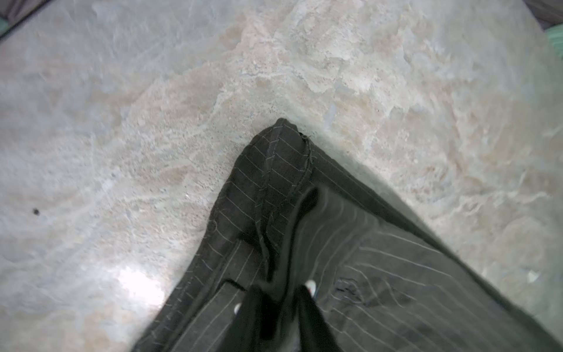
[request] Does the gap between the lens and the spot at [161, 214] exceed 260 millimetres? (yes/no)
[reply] No.
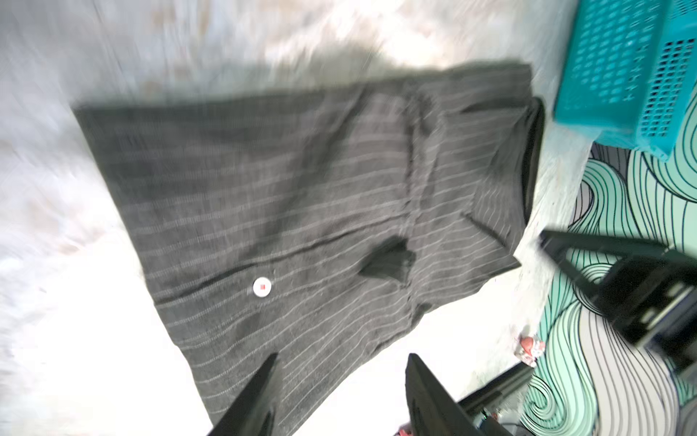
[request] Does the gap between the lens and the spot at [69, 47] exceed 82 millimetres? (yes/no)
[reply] Yes.
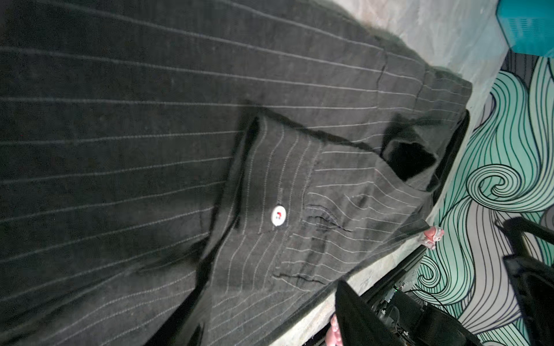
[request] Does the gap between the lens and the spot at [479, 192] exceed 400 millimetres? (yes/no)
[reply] Yes.
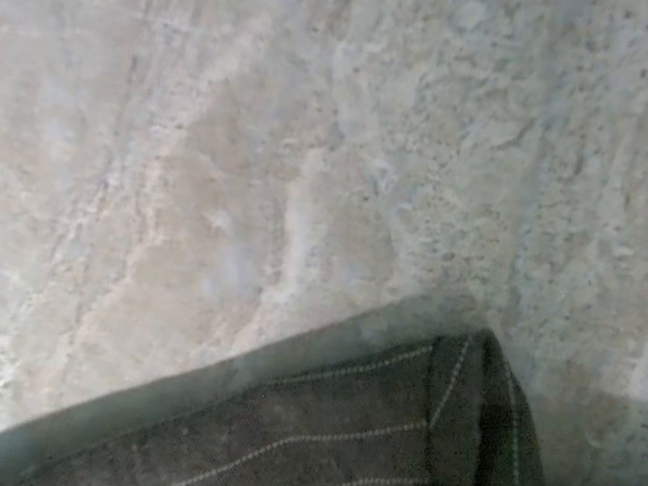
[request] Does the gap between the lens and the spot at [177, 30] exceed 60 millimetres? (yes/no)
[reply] Yes.
